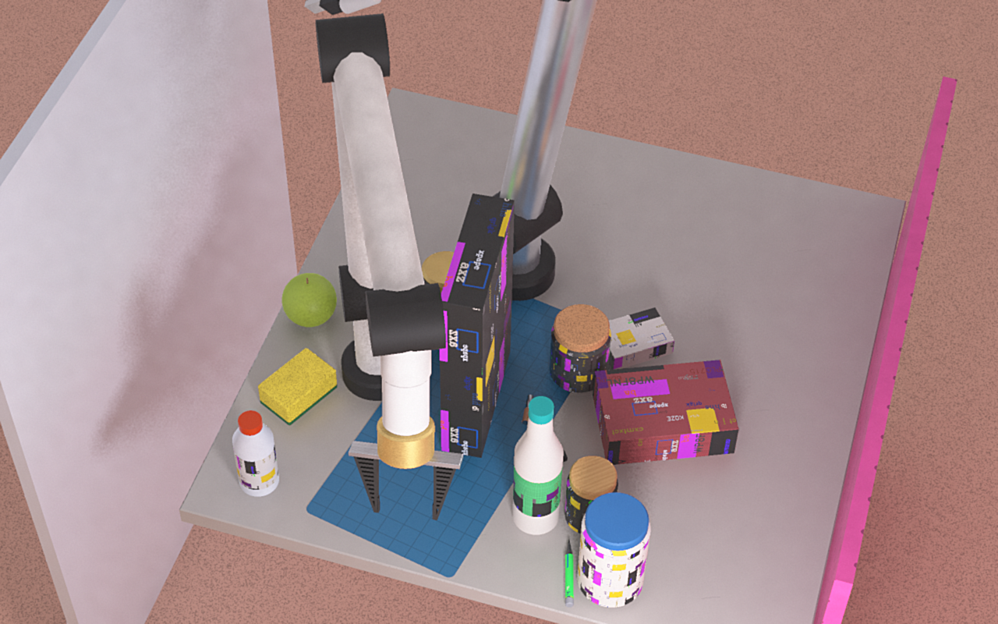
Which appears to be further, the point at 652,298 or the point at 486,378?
the point at 652,298

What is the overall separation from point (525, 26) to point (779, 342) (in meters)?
1.546

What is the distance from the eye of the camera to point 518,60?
3.800 metres

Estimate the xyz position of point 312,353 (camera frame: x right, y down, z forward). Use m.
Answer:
(-0.252, 0.056, 2.438)

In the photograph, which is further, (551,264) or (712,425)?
(551,264)

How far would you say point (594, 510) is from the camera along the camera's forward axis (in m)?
2.156

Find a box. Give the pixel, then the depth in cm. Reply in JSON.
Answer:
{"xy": [664, 412], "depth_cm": 236.1}

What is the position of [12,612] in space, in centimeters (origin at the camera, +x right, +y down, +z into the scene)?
(-78.8, 48.7, 292.6)

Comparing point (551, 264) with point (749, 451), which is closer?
point (749, 451)

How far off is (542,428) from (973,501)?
1.222m

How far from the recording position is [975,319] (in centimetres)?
335.4

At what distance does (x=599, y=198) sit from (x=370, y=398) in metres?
0.502

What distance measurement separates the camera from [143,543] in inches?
111.08

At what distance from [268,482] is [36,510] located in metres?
0.341

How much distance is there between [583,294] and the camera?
2.563m

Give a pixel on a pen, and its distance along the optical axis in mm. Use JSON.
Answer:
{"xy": [569, 577], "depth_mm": 2248}

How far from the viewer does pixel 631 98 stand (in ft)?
12.233

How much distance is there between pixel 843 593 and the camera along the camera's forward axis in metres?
1.998

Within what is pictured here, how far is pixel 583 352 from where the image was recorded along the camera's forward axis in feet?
7.806
